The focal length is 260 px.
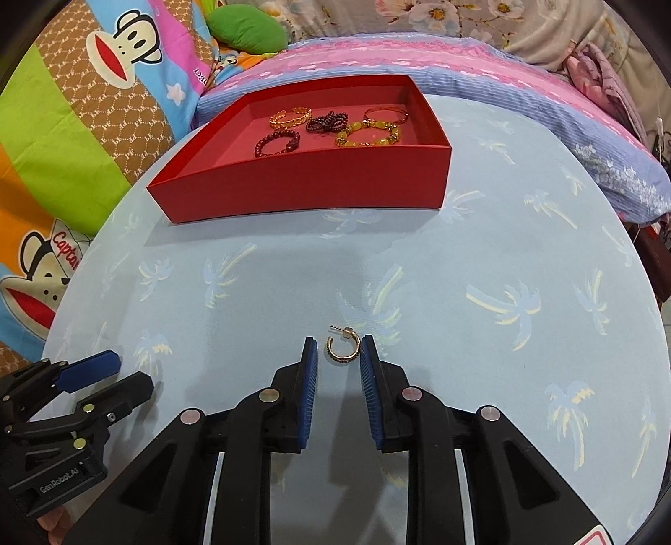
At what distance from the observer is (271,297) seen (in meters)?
0.153

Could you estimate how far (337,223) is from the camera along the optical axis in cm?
17.8

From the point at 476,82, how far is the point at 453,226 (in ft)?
1.252

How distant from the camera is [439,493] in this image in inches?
1.57

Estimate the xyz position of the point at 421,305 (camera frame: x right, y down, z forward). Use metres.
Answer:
(0.046, 0.013, 0.136)

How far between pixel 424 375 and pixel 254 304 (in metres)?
0.104

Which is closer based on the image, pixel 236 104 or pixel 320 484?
pixel 320 484

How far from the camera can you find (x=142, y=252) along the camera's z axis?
204mm

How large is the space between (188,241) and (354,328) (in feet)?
0.531

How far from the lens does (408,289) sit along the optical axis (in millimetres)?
142

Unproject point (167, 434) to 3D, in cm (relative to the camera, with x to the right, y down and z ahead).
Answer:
(-4.9, 4.4, 5.4)

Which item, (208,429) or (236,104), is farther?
(236,104)

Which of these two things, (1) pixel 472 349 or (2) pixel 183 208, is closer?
(1) pixel 472 349

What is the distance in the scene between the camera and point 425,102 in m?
0.182

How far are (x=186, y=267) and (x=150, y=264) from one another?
53 mm

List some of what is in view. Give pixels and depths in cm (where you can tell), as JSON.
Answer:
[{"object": "small gold hoop earring", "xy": [343, 346]}, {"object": "red box", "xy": [318, 184], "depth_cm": 16.6}]

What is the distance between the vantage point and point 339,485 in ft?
0.303

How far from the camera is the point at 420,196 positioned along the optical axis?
0.164 metres
